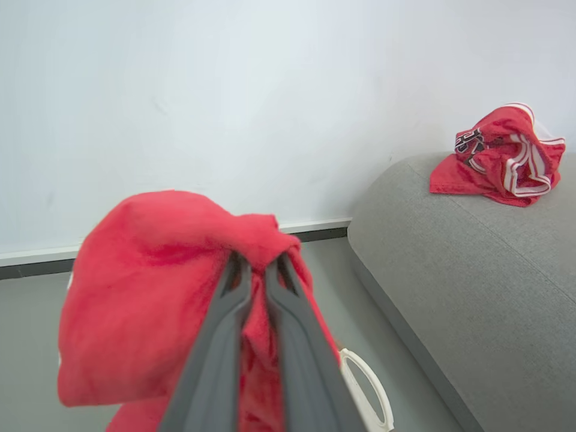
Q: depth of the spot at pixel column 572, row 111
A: 96.7 cm.
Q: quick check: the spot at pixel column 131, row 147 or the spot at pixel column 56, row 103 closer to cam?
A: The spot at pixel column 56, row 103.
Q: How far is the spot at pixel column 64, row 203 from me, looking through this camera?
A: 51.1 cm.
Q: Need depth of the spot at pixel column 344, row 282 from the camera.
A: 77.0 cm.
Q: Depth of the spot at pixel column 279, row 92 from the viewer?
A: 56.0 cm.
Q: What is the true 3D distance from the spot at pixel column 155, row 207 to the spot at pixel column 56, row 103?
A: 46.7 cm.
